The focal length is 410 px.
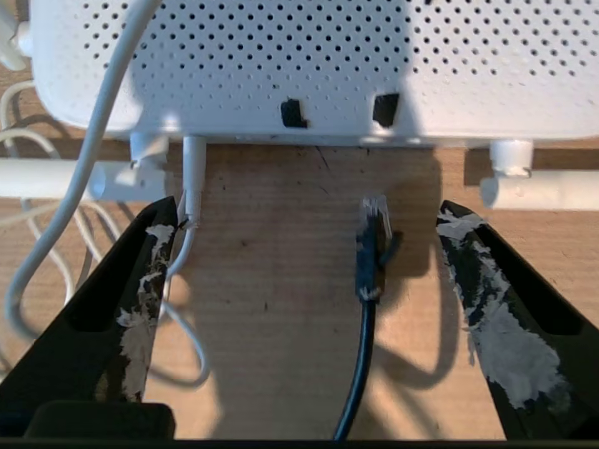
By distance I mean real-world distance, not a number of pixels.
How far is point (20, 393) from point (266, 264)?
111 millimetres

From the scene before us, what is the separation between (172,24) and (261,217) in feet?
0.254

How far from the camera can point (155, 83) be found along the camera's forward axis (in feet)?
0.416

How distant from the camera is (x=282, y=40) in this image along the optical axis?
0.127m

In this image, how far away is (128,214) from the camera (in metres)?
0.163

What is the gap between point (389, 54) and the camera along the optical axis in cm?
13.0

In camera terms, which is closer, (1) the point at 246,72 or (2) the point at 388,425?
(1) the point at 246,72

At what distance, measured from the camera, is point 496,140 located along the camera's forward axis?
0.146m

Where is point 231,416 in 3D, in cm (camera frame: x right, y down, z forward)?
(-3.0, 8.4, 17.3)

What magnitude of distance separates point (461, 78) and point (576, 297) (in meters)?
0.113

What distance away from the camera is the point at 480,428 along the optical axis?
18.1cm

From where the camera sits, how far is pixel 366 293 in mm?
153

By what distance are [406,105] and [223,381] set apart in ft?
0.431

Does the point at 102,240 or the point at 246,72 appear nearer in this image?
the point at 246,72

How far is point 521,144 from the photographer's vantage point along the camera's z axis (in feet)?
0.475

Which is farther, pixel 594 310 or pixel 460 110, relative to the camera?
pixel 594 310

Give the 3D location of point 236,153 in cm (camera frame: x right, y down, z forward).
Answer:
(-2.6, -2.9, 16.4)

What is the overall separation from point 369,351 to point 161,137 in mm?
112

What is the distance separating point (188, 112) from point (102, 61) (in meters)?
0.031

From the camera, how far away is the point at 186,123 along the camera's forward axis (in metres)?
0.129

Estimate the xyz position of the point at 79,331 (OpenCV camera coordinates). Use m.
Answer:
(-0.045, 0.022, 0.079)
